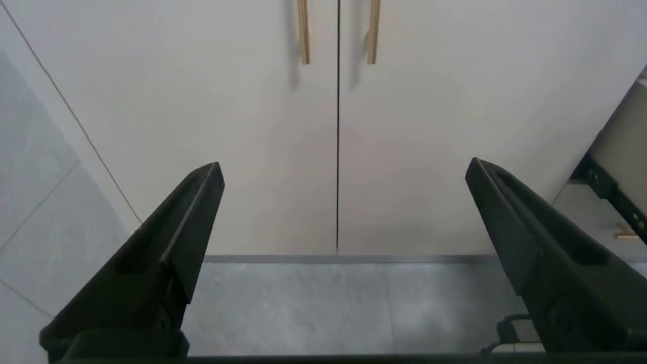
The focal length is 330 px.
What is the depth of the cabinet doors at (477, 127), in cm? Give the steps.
True size ≈ 36.3 cm
Edge pixels: (340, 127), (602, 127)
Size in the image = 602 − 340 = 262 px
Distance from the camera = focal length × true size ÷ size in the image = 330 × 36.3 ÷ 262 = 45.7 cm
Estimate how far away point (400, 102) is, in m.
0.417
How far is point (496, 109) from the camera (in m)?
0.427
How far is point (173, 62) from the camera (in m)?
0.375
